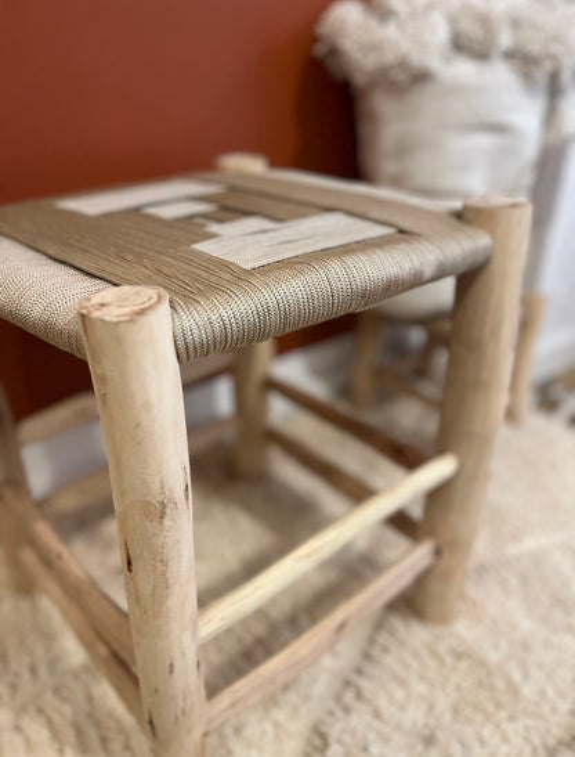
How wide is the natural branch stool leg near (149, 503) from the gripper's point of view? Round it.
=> 6 cm.
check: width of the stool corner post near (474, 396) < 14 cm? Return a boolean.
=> True
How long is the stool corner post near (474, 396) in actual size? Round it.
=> 44 cm.
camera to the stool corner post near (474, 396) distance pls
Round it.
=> 89 cm.
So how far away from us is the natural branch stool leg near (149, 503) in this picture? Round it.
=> 68 cm.
